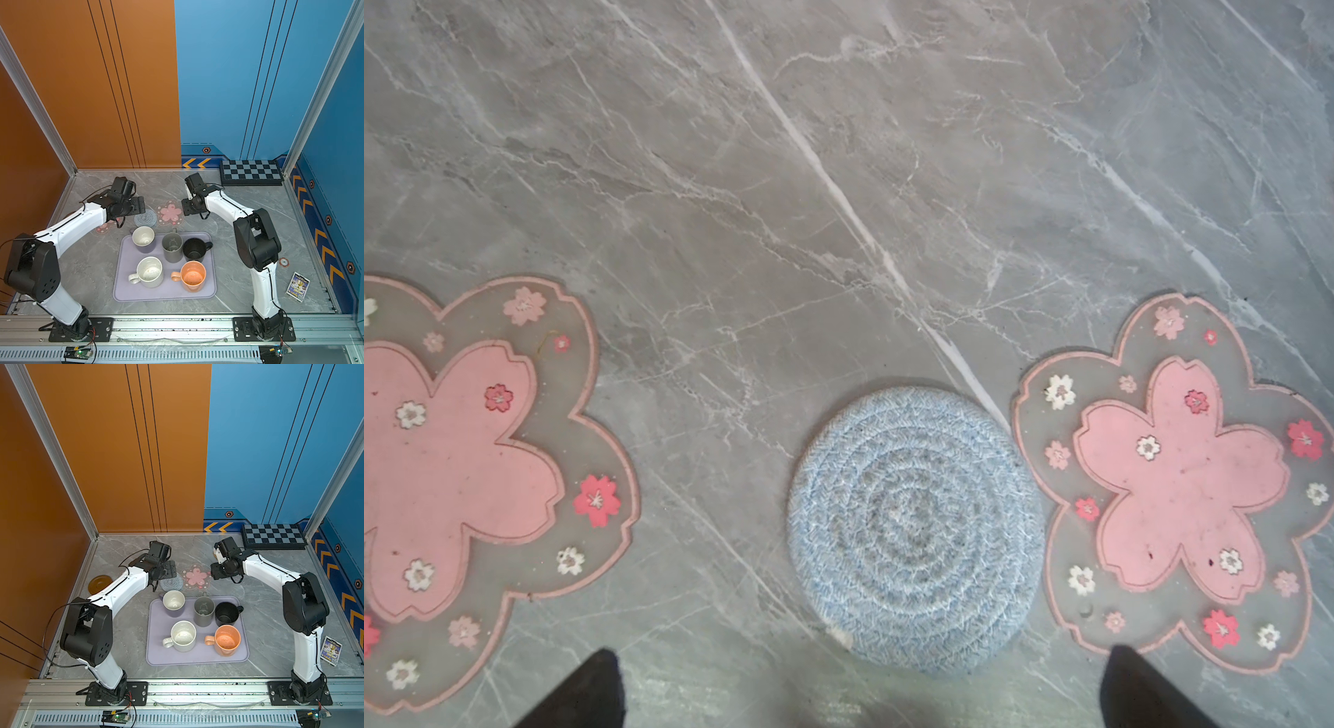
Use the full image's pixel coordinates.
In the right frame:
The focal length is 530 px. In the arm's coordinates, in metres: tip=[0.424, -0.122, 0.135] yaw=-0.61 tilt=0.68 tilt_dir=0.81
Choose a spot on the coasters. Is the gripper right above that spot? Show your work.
Coasters: pixel (913, 527)
Where the gripper would land: (823, 582)
Offset right in the image ~ 0.036 m
Offset up in the image ~ 0.019 m
Image right, in the arm's axes = (cos(yaw), sin(yaw)) = (cos(-0.61), sin(-0.61)) = (0.820, -0.573)
Image up, in the arm's axes = (-sin(yaw), cos(yaw)) = (0.573, 0.820)
Move = offset right * image right + offset up * image up = 0.036 * (0.820, -0.573) + 0.019 * (0.573, 0.820) = (0.040, -0.005) m
Target = tip + move = (0.424, -0.122) + (0.040, -0.005) = (0.464, -0.127) m
Length of the move = sqrt(0.040**2 + (-0.005)**2) = 0.040 m
Lined up (within 0.02 m)? 0.040 >= 0.02, so no
